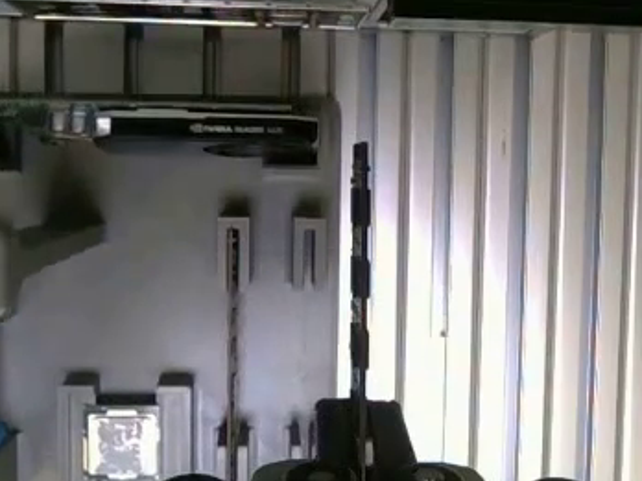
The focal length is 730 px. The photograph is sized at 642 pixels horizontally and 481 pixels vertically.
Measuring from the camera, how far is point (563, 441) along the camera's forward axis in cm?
39.7

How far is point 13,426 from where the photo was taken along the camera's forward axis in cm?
36.7

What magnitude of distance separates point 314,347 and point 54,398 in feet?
0.435

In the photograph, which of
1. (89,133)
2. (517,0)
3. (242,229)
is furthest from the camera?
(242,229)

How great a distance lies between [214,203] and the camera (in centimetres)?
36.0

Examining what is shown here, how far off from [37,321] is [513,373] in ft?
0.804

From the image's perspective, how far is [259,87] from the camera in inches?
14.25

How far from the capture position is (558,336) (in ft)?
1.277

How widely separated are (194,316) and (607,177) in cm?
22.5

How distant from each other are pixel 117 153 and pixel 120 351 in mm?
103

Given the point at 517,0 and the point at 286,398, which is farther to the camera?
the point at 286,398

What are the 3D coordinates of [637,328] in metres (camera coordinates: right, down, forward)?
(0.168, 0.047, 0.393)

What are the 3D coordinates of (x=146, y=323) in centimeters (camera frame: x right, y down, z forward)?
(-8.7, 4.1, 36.5)

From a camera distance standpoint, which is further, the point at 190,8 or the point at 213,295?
the point at 213,295

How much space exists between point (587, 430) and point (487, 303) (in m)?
0.090

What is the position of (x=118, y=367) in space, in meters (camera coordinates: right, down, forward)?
(-0.101, 0.063, 0.367)

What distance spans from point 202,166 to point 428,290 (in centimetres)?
13.2

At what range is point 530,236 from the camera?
38.1 centimetres

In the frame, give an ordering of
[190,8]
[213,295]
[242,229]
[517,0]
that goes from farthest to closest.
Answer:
[213,295] > [242,229] > [190,8] > [517,0]

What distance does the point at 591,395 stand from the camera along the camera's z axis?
39.5cm

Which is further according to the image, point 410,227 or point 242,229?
point 410,227

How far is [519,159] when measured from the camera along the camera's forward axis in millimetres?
376

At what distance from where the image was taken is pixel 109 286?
361 mm
